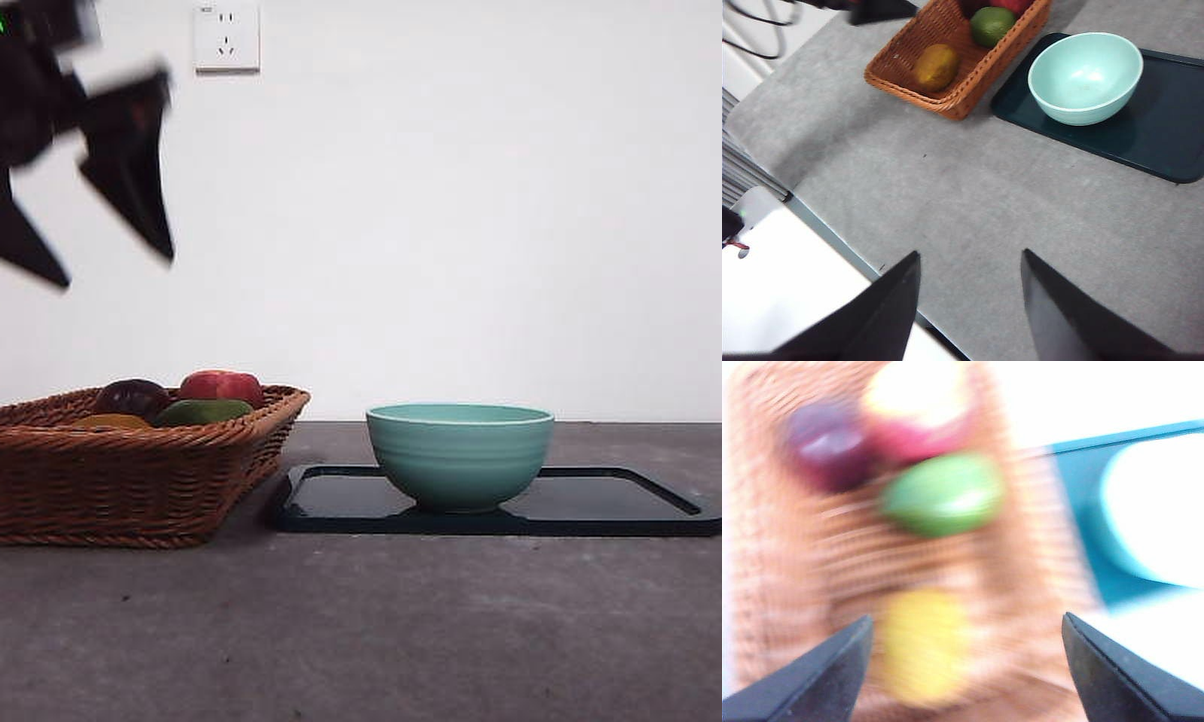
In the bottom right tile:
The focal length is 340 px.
Query: How much distance separates the camera from the golden fruit seen at (924, 643)?
a. 9.4 cm b. 2.0 cm c. 20.5 cm d. 4.3 cm
Result: c. 20.5 cm
Query: How much up or down, in gripper terms, separates the jaws' aim from the golden fruit seen at (924, 643)?
a. 5.8 cm down b. 5.8 cm up
Result: a. 5.8 cm down
Query: Which way is the golden fruit seen at (924, 643), left or right of the gripper jaws?
a. right b. left
Result: b. left
